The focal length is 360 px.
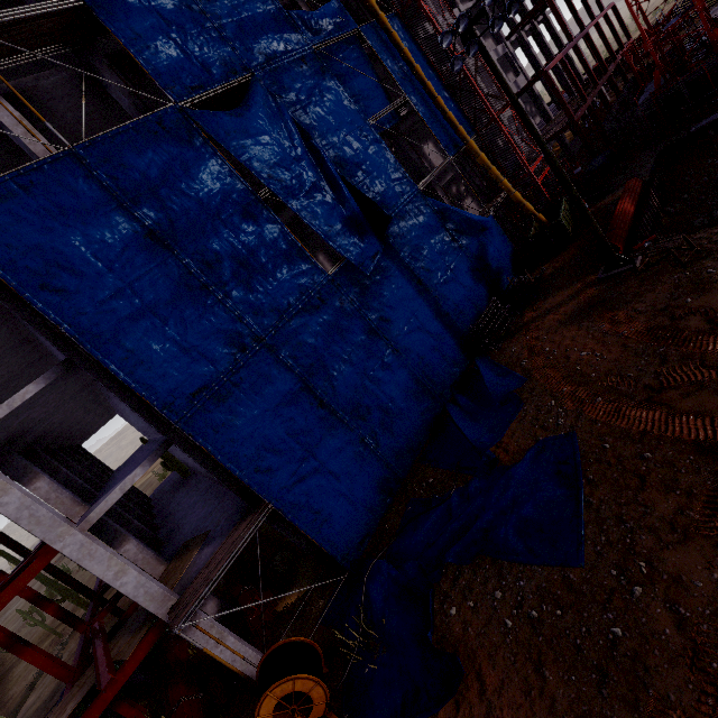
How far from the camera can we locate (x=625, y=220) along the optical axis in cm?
1706

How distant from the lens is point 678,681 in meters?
5.75

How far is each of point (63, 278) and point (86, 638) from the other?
52.2ft

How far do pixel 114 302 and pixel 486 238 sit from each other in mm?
18580

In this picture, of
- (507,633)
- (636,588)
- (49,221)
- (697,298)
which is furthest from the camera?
(697,298)

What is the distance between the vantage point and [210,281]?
12.2 m

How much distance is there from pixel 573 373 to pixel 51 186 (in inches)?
688

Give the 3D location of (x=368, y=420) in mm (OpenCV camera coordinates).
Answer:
(384, 2463, 14461)

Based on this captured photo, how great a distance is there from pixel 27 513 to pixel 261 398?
706cm

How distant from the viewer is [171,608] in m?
11.2

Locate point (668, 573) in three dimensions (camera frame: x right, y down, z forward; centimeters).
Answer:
(587, 408, 681)

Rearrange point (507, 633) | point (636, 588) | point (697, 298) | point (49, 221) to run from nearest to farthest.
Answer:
point (636, 588) → point (507, 633) → point (49, 221) → point (697, 298)

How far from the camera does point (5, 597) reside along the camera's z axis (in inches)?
380

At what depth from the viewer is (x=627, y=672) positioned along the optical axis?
245 inches

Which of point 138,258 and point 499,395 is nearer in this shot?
point 138,258

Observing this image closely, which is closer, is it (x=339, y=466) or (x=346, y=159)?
(x=339, y=466)

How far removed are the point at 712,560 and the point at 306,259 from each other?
45.6 feet

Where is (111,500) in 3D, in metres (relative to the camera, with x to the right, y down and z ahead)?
(-7.83, 4.49, 11.37)

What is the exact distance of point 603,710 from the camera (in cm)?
610

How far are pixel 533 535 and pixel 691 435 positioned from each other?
14.3 ft

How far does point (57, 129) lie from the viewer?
1461cm

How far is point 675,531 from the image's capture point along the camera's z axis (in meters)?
7.23

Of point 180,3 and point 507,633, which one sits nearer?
point 507,633
